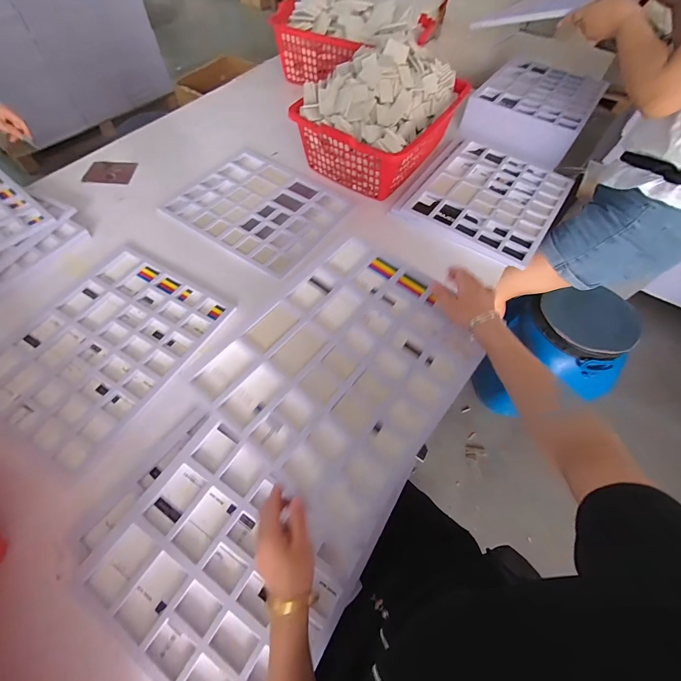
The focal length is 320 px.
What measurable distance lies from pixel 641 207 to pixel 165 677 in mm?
1211

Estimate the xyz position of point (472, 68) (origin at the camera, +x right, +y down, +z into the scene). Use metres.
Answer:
(0.525, -1.078, 1.262)

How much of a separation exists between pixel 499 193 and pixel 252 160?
72.4 cm

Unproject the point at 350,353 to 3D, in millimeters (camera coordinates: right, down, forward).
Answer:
(17, 22, 526)

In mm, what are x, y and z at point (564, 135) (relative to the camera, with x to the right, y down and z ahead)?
(665, -608, 944)

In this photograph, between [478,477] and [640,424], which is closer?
[478,477]

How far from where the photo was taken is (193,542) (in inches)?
19.22

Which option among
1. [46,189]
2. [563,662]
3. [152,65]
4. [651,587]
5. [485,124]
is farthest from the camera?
[152,65]

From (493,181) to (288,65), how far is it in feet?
2.77

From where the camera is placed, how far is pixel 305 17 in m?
1.06

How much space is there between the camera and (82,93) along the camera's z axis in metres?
1.83

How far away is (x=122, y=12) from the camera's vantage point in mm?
1741

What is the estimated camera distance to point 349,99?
75.5cm

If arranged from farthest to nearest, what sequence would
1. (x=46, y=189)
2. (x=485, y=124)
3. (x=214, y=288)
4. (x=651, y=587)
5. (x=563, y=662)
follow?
(x=485, y=124), (x=46, y=189), (x=214, y=288), (x=563, y=662), (x=651, y=587)

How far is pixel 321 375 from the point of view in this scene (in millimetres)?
495

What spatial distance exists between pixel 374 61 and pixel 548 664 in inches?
48.75

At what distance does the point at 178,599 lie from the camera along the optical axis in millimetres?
449

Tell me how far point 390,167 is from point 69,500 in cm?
94.2

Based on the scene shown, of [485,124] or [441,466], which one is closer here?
[485,124]

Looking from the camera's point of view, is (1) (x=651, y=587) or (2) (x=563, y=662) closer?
(1) (x=651, y=587)

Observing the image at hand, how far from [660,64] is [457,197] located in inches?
16.35

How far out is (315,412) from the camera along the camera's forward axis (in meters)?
0.47

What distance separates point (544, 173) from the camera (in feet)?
3.08
